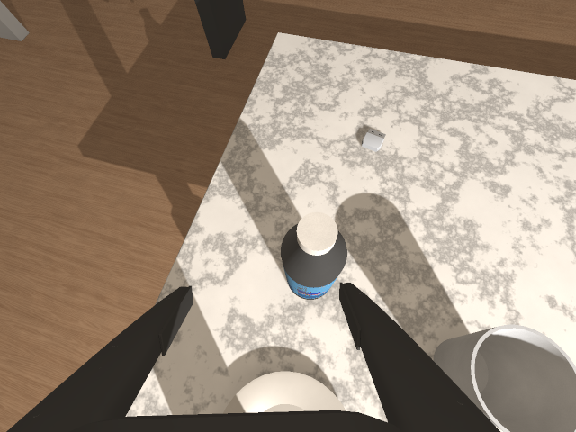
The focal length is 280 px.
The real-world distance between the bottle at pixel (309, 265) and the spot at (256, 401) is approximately 19cm.
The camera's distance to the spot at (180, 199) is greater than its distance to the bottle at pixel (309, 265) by 100cm.
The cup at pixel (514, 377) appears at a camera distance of 28cm.
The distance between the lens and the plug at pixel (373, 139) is 44cm.
